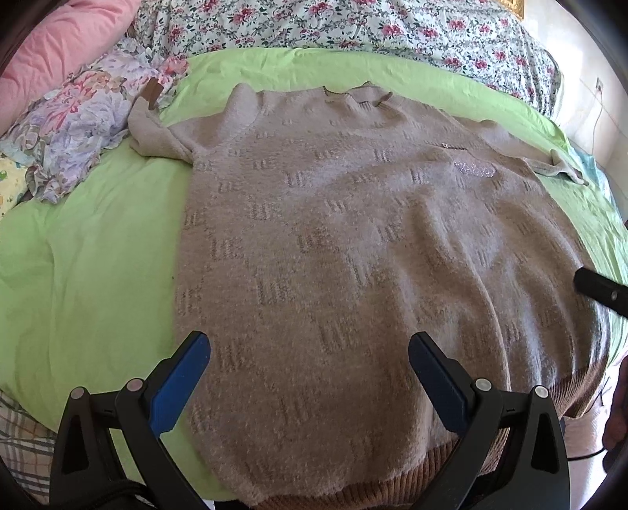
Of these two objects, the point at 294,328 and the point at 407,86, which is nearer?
the point at 294,328

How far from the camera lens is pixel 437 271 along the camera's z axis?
158 millimetres

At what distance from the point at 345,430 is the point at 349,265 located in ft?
0.350

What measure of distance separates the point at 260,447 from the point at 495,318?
16.9cm

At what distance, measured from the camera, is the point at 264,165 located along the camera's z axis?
0.232 meters

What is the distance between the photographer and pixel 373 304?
0.149 metres

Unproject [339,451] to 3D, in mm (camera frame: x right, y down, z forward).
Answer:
(17, 105, 104)

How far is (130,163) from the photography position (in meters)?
0.267

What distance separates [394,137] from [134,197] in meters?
0.326

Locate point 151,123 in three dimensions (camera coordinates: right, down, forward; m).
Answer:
(-0.275, -0.243, 0.301)

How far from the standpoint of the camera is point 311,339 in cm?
13.8

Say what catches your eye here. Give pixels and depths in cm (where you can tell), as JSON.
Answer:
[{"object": "flowered quilt", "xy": [353, 28]}, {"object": "bed", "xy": [90, 251]}, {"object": "beige knit sweater", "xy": [353, 255], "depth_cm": 17.0}]

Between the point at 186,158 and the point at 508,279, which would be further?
the point at 186,158

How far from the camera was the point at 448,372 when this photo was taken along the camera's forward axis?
71mm

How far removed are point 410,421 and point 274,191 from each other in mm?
204

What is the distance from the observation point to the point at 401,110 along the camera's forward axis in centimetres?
32.9

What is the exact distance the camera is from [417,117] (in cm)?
32.1

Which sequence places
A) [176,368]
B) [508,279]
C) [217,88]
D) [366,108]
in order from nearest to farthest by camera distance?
[176,368] < [508,279] < [366,108] < [217,88]
